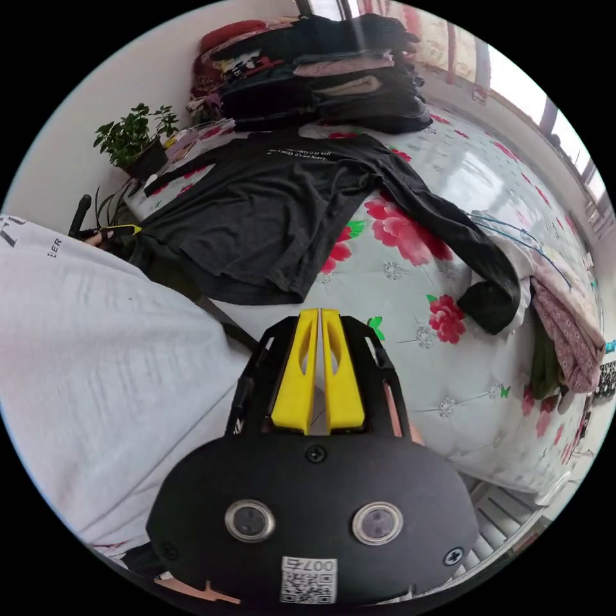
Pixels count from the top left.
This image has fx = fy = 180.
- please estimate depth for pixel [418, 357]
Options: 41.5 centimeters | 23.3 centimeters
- 23.3 centimeters
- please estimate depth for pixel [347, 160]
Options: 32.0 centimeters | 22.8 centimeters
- 32.0 centimeters
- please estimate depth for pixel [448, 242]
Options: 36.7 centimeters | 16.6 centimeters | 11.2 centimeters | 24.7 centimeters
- 24.7 centimeters
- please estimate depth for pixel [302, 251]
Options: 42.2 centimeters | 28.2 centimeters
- 28.2 centimeters
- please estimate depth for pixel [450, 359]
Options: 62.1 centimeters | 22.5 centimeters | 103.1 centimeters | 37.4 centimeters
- 22.5 centimeters
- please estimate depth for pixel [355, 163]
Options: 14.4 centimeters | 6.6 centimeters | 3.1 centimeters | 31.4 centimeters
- 31.4 centimeters
